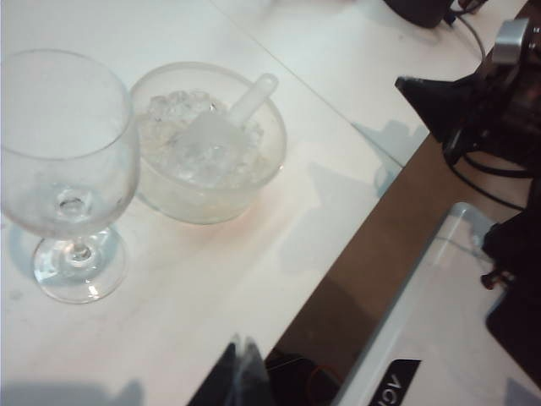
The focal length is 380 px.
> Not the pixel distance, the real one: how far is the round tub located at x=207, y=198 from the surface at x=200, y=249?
~6.2 cm
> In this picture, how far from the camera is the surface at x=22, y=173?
~16.6 cm
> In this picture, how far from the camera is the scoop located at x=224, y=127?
~37.4 cm
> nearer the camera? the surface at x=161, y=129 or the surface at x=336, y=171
the surface at x=161, y=129
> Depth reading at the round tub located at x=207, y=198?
~33.9 cm
